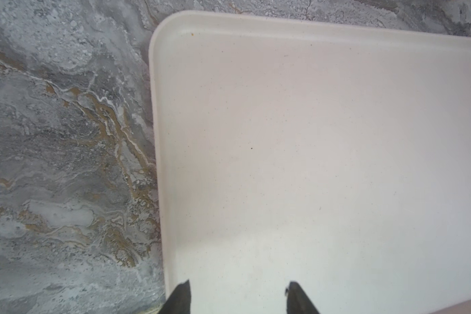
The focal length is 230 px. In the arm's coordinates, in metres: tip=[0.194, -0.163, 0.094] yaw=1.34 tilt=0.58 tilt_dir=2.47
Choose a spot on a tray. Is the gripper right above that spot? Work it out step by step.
Tray: pixel (337, 167)
Spot straight below the gripper: (207, 242)
Gap right in the picture ≈ 0.119 m
Gap up in the picture ≈ 0.055 m
Picture right, in the arm's axes = (cos(yaw), sin(yaw)) = (cos(1.34), sin(1.34)) = (0.229, 0.973)
Picture up, in the arm's axes = (-sin(yaw), cos(yaw)) = (-0.973, 0.229)
Move = gap right × picture right + gap up × picture up = 0.119 × (0.229, 0.973) + 0.055 × (-0.973, 0.229) = (-0.026, 0.128) m
Target = tip + move = (0.194, -0.163) + (-0.026, 0.128) = (0.168, -0.035) m
Distance to move = √((-0.026)² + 0.128²) = 0.131 m
Lined up (within 0.02 m)? 0.131 ≥ 0.02, so no
